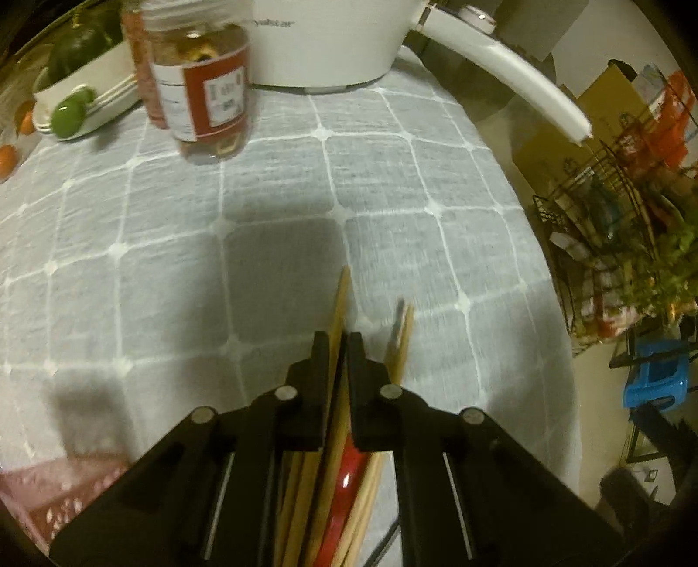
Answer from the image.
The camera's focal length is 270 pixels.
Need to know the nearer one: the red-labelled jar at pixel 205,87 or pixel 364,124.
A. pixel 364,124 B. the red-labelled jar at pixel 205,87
B
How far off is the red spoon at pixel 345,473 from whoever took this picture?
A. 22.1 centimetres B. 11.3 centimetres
B
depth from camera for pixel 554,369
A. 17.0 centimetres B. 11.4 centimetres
A
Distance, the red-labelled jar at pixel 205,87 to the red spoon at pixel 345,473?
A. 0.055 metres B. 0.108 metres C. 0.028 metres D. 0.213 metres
D
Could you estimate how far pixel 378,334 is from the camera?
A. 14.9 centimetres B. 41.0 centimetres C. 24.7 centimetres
A
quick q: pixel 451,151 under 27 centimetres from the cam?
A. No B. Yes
B
